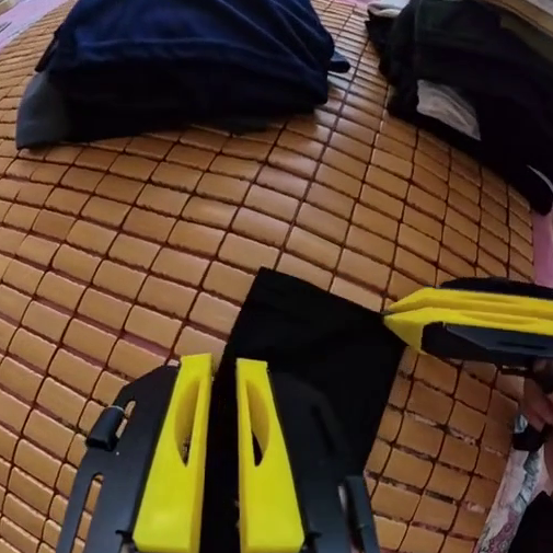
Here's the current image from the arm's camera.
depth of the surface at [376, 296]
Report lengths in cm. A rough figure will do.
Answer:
19
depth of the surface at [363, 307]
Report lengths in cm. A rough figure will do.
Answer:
18
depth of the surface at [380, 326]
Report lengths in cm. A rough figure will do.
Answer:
18
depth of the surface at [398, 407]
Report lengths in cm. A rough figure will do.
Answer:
16
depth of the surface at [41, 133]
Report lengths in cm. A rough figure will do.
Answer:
22
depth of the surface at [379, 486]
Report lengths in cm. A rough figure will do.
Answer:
14
